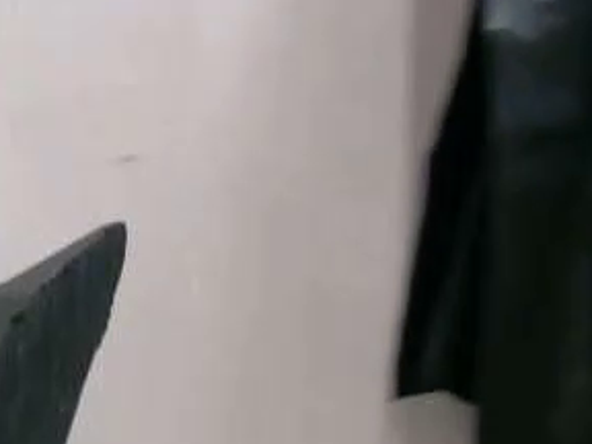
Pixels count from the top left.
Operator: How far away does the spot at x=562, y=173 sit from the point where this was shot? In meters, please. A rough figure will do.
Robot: About 0.33 meters from the camera.
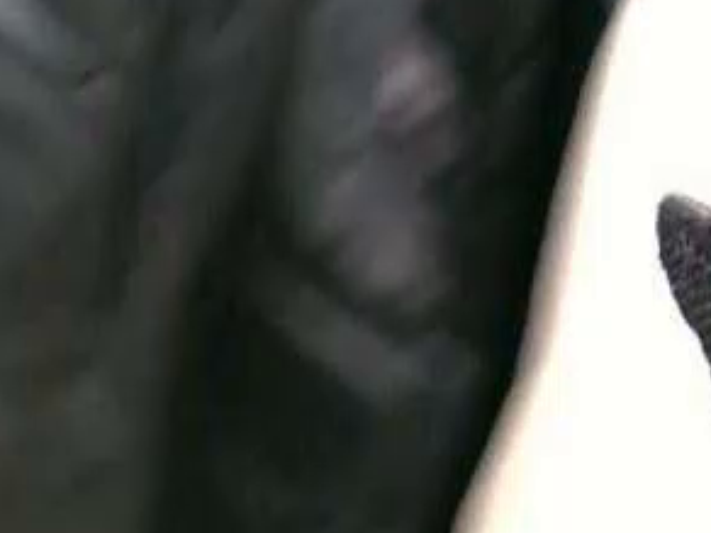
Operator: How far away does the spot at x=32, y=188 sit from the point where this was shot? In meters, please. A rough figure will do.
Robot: About 0.34 meters from the camera.
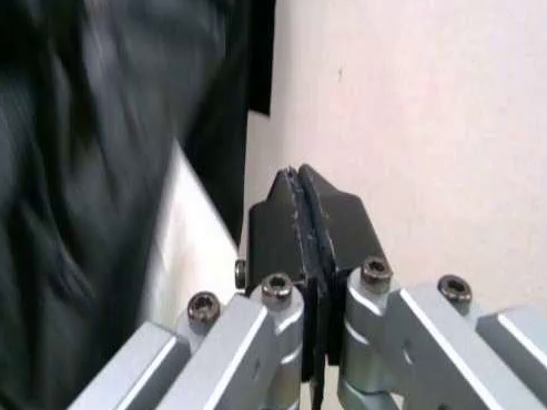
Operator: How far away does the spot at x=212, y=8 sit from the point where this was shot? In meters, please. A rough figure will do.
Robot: About 0.33 meters from the camera.
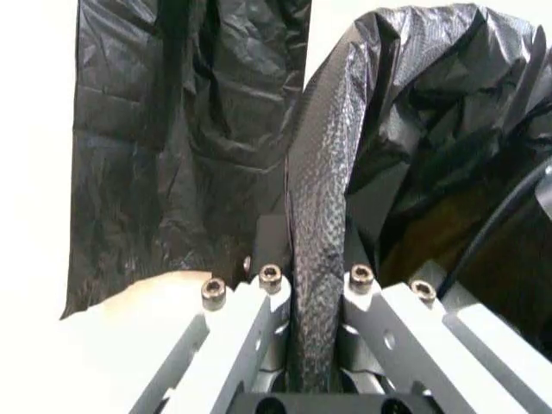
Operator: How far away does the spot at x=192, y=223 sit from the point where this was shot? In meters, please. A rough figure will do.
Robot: About 0.40 meters from the camera.
